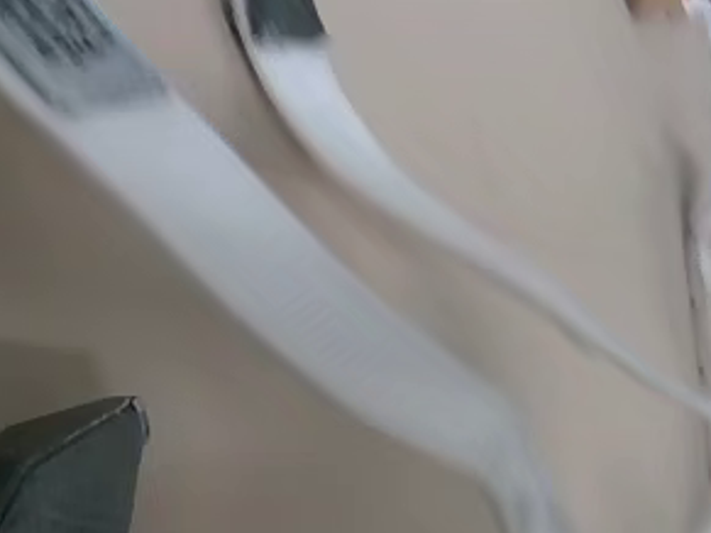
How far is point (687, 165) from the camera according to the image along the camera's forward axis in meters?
0.53

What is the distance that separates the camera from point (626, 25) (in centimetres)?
49.2

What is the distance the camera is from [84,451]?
0.271ft

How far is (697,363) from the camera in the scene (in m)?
0.41

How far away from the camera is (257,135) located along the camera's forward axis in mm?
144

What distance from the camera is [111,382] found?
9.6 cm
